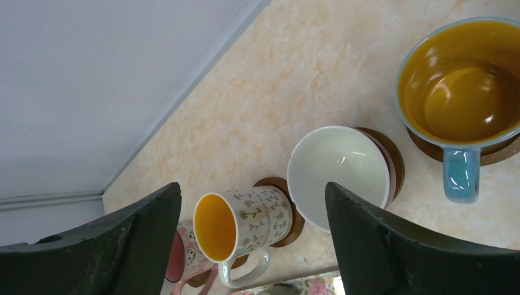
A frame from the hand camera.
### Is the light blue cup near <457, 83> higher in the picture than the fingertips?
Yes

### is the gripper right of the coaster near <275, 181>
No

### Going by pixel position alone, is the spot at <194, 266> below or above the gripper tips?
Below

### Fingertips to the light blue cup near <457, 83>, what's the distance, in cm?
Approximately 25.0 centimeters

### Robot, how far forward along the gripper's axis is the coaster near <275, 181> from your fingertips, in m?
Approximately 0.153 meters

